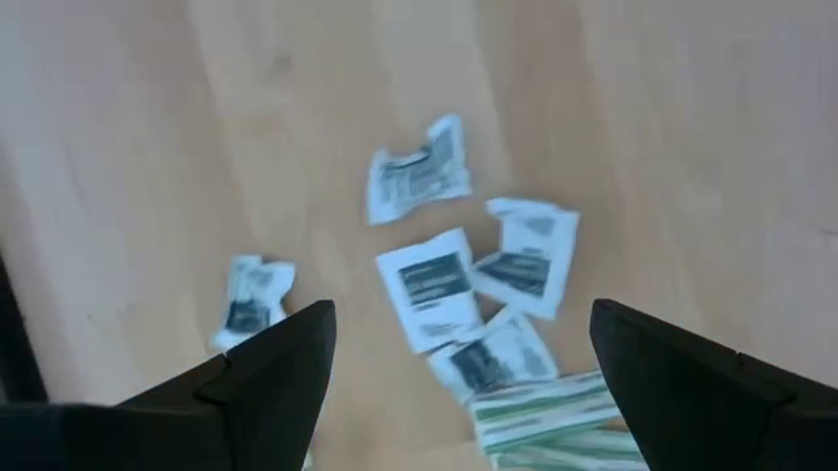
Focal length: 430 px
Two claims: the white sachet near (259, 281) is to the left of the small white packet near (504, 360), or the white sachet near (259, 281) is to the right of the small white packet near (504, 360), from the camera's view. Which direction appears in the true claim: right or left? left
If a horizontal line sweeps down the photo from its top edge, which would it touch first, the white sachet near (259, 281) or the small white packet near (504, 360)? the white sachet
As the camera sees it, are both 'the gripper isn't left of the white sachet near (259, 281)' and 'the white sachet near (259, 281) isn't right of the gripper' true? yes
